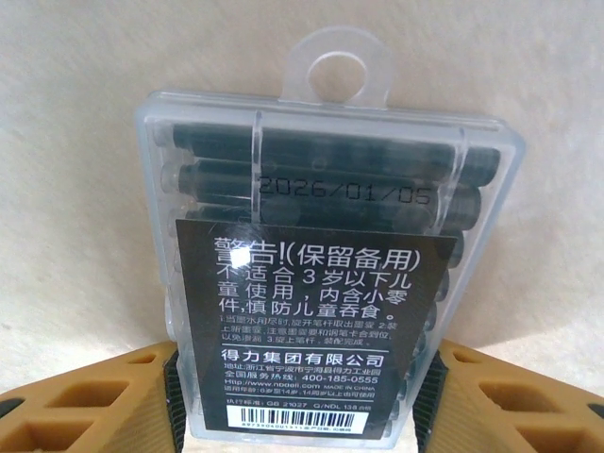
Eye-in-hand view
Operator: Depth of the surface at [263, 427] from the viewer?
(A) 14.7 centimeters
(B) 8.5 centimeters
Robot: (B) 8.5 centimeters
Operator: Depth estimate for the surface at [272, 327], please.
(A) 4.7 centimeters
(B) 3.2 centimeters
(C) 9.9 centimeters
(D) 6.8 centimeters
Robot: (D) 6.8 centimeters
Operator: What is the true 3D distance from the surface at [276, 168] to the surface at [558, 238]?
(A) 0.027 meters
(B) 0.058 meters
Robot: (B) 0.058 meters
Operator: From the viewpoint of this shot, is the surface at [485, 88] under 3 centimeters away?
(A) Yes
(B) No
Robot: (B) No
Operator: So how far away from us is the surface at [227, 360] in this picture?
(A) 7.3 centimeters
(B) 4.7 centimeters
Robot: (A) 7.3 centimeters
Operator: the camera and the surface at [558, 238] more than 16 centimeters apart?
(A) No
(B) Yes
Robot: (A) No
